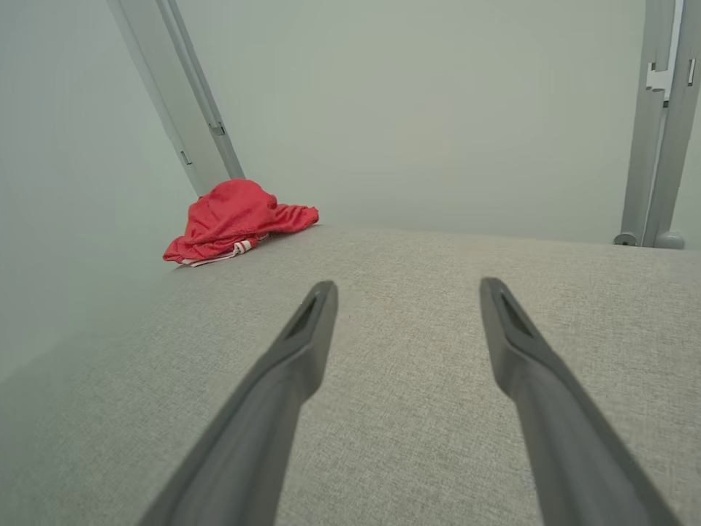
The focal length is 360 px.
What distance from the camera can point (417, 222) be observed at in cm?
81.4

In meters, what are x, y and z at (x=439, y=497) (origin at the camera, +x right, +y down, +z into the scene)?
(0.047, 0.123, 0.183)

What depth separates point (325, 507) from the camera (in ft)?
0.655

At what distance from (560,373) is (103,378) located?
418mm

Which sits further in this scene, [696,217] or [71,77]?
[71,77]

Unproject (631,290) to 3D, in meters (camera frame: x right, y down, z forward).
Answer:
(0.232, 0.023, 0.269)

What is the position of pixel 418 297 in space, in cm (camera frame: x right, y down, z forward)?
(6.3, 3.2, 33.0)

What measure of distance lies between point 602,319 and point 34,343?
1012 mm

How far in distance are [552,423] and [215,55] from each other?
1.085 metres

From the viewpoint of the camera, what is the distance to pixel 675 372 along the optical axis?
19.6cm

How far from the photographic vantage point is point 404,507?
185mm

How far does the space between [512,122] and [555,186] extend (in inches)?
5.37

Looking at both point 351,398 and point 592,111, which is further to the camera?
point 592,111

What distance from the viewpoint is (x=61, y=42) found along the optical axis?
766mm

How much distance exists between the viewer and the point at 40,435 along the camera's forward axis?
33.2 cm

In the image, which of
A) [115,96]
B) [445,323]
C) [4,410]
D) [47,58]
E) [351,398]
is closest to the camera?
[351,398]

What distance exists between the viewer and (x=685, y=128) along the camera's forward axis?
17.82 inches

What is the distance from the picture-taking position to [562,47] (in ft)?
1.614

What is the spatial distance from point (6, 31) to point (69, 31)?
107 millimetres

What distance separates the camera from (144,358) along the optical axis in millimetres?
377

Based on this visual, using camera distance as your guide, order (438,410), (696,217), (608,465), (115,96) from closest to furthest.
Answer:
(608,465)
(438,410)
(696,217)
(115,96)

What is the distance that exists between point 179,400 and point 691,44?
2.364 ft
